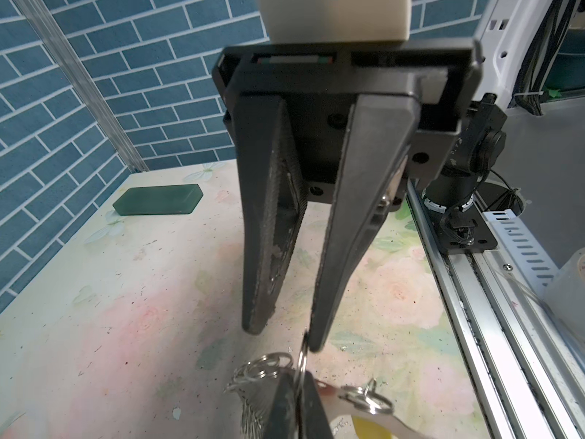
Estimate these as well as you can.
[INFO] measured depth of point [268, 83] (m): 0.091
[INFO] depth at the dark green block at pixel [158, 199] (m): 0.541
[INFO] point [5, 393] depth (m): 0.312
